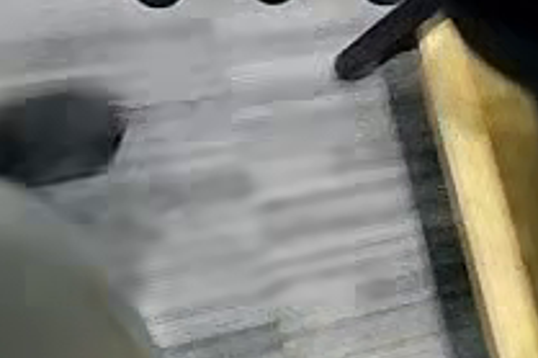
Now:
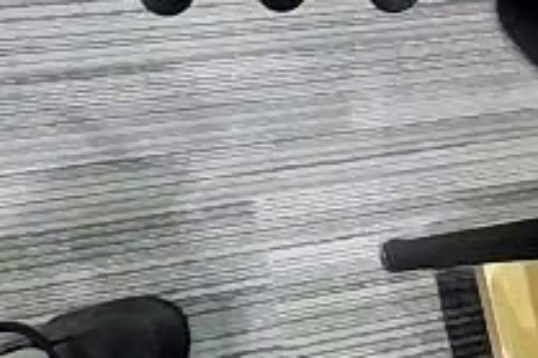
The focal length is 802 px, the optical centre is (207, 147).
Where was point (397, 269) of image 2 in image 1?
[351, 76]
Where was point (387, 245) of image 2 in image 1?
[342, 55]
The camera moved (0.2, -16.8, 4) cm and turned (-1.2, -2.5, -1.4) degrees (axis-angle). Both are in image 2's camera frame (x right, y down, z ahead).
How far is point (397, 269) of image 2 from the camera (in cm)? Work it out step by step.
Same point in image 1: (351, 76)
Lens distortion: small
Corrected for the turn = (351, 76) rotated by (1.2, 2.5, 1.4) degrees = (390, 62)
Parallax in y = 62 − 269 = -207 px
Pixels from centre = 62 − 147 = -85 px
Depth = (focal length × move down − pixels from centre × move ahead) ÷ parallax = (802 × (-16.8) − (-85) × 4) ÷ (-207) = (-13473.6 − (-340)) ÷ (-207) = -13133.6 ÷ (-207) = 63.4 cm
